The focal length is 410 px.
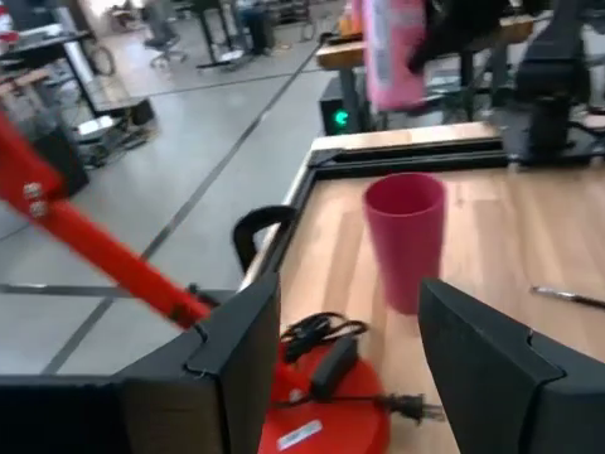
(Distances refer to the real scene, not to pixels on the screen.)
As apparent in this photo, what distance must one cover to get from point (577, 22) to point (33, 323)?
228.4cm

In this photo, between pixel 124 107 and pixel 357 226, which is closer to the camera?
pixel 357 226

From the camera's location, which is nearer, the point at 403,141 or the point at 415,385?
the point at 415,385

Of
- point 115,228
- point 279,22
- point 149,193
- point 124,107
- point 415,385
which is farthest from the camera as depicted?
point 279,22

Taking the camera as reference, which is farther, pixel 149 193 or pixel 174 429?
pixel 149 193

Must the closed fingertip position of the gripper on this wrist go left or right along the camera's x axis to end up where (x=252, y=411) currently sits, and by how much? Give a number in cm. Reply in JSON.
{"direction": "left", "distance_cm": 2.3}

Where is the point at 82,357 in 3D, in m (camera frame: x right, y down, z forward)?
(-0.903, 0.536, 1.688)

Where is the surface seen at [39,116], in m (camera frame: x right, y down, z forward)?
(-1.919, -0.806, 3.021)

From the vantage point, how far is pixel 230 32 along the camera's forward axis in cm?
539.6

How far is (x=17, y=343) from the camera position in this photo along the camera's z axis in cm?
185.7

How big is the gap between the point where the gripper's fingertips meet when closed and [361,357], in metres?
0.302

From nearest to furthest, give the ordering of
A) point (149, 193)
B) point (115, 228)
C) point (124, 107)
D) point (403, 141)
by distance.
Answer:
point (403, 141)
point (115, 228)
point (149, 193)
point (124, 107)

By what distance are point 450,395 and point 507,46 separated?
5.217 ft

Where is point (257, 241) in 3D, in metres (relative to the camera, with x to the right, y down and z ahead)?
(-0.064, 0.021, 0.593)

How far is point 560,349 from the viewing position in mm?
65

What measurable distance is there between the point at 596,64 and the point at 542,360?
3.651 meters

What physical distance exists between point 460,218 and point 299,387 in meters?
0.337

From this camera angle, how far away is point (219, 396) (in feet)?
0.199

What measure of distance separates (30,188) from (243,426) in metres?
0.244

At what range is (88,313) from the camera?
1.925 m

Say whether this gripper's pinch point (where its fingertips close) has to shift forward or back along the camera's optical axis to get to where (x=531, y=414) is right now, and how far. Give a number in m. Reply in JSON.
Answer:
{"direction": "back", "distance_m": 0.051}

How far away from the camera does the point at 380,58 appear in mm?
359

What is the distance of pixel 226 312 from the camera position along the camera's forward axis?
0.272ft

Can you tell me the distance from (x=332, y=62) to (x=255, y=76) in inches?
143.58

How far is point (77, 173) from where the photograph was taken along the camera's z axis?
3124 millimetres

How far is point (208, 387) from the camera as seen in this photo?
0.186 ft

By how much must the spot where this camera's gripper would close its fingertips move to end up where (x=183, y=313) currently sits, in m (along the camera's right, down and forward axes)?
(-0.094, 0.039, 0.171)
